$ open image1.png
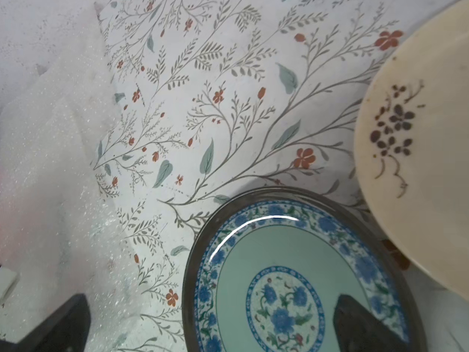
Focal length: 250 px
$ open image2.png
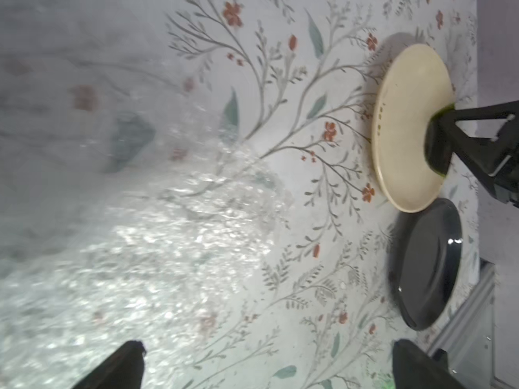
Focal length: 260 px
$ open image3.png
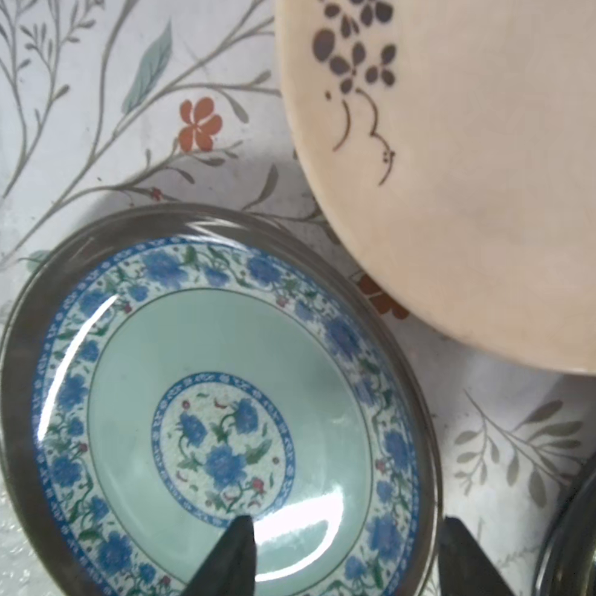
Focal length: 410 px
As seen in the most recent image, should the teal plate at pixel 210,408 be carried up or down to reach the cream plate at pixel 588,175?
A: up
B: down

A

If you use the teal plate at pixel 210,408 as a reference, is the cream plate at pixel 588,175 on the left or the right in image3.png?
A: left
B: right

B

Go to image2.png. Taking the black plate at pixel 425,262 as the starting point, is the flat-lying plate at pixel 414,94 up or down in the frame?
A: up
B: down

A

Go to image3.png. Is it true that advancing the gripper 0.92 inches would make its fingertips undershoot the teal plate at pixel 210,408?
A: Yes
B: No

A

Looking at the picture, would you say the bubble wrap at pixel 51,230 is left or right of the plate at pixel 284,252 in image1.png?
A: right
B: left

B

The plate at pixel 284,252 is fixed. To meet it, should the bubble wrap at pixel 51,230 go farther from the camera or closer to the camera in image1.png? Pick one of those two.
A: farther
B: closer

B

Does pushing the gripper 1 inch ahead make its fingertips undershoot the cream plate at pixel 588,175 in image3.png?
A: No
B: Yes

B

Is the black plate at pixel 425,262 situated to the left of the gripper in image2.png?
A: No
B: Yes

A

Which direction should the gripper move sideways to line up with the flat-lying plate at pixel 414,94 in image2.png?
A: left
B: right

B

